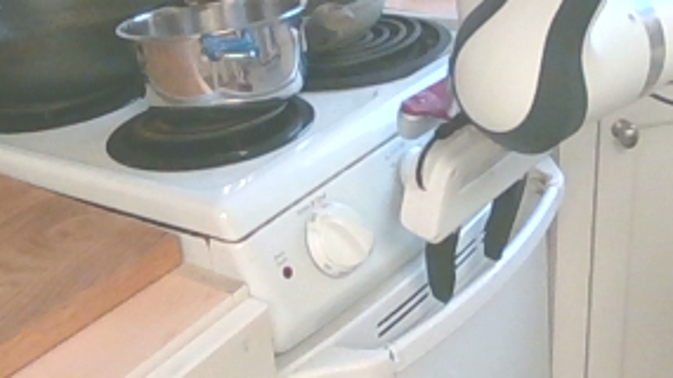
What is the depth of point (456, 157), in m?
0.708
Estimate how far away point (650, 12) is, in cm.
63.4
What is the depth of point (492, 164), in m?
0.766
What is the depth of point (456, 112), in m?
0.740
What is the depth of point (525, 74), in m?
0.575
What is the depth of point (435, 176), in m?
0.707
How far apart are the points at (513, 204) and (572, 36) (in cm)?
32.2
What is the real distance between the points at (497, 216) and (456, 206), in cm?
13.5
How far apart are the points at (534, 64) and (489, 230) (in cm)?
33.3
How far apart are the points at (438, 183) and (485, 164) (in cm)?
6.7
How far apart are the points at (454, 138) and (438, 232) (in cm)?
7.5
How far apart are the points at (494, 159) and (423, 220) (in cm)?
8.9
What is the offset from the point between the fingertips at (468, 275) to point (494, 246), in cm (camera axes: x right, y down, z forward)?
2.6, -2.3, 2.3
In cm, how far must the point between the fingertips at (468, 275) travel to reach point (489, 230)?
4.8
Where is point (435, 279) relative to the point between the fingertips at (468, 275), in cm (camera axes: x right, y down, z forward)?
-3.2, -0.4, -4.6
